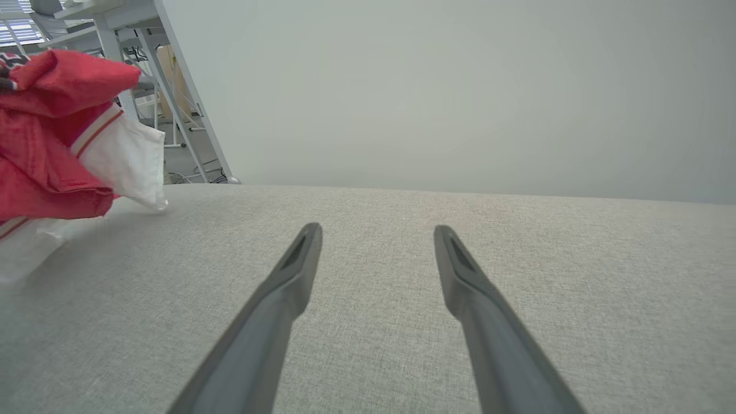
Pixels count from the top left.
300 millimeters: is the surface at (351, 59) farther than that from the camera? yep
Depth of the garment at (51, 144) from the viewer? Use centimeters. 29.7 centimeters
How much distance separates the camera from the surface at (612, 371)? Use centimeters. 15.9 centimeters
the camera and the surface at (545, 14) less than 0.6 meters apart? yep
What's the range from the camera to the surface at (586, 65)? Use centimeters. 41.9 centimeters
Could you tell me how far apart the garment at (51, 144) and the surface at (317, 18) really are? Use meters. 0.439 meters
